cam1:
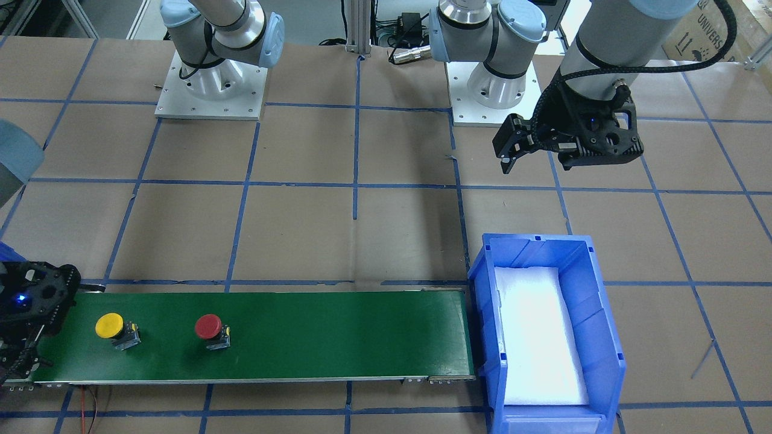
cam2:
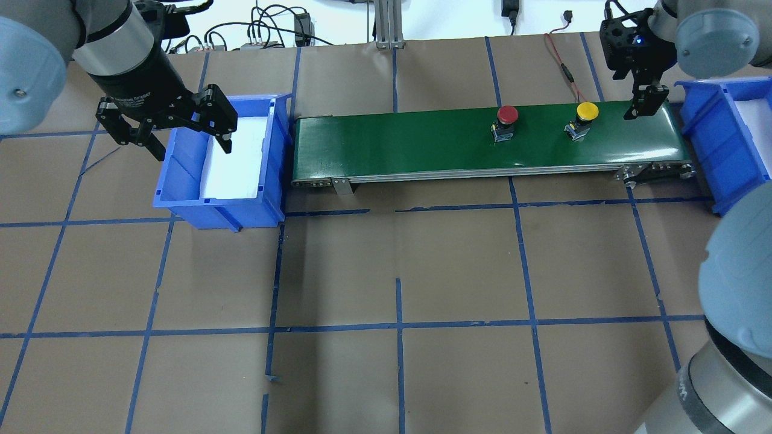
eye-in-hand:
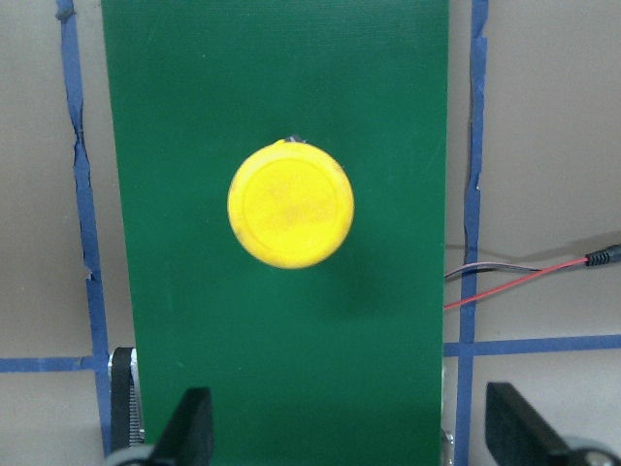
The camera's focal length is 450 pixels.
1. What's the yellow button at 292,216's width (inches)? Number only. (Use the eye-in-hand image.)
1.8
